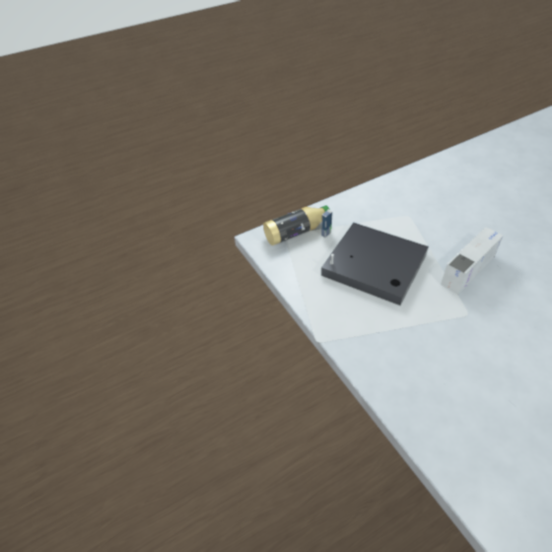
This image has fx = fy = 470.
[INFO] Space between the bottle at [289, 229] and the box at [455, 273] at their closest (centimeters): 27.8
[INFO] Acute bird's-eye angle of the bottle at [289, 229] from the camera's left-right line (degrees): 28
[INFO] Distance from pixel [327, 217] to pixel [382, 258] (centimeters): 14.7
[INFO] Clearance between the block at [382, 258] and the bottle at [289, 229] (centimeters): 5.1
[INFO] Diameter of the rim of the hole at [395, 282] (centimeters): 2.0
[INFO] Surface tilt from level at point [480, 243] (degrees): 0
